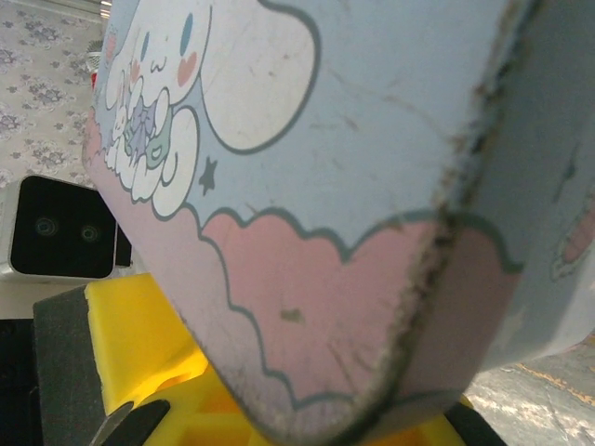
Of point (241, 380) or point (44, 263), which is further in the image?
point (44, 263)

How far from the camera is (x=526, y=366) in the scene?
10.6 centimetres

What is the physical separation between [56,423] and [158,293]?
4.1 centimetres

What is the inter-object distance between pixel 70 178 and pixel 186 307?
2.357 ft

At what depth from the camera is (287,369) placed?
5.2cm

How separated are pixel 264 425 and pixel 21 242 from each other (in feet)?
0.43

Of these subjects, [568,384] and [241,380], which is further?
[568,384]

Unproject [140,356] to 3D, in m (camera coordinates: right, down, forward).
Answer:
(-0.037, 0.031, 0.085)

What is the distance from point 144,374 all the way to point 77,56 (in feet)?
2.63

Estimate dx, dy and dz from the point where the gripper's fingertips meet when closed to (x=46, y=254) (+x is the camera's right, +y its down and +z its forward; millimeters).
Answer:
(-102, -23, 50)

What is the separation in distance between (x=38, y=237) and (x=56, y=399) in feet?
0.24

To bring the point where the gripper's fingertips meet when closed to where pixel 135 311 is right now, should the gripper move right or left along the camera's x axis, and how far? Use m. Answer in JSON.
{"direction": "left", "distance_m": 0.042}

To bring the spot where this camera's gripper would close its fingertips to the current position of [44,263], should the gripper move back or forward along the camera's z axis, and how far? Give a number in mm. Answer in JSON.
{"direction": "forward", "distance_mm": 49}

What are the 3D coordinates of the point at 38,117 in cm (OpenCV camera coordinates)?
(-46.6, -19.0, 64.3)

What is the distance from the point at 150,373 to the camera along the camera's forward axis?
0.274ft

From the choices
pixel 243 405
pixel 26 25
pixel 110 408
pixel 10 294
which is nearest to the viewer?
pixel 243 405

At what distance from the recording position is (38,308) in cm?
10.8

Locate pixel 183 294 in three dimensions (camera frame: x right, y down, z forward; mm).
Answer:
(-24, 15, 74)

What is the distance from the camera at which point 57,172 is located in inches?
25.66

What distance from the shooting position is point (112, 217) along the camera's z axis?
17.0 cm

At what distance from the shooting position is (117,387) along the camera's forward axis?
8.2 centimetres

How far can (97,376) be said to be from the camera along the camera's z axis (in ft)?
0.28

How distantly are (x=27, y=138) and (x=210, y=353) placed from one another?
2.456ft

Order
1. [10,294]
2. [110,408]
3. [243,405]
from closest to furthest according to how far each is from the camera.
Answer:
[243,405] < [110,408] < [10,294]

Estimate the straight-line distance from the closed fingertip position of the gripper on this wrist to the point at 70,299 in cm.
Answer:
6.6

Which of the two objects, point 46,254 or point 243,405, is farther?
point 46,254

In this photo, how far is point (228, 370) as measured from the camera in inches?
2.42
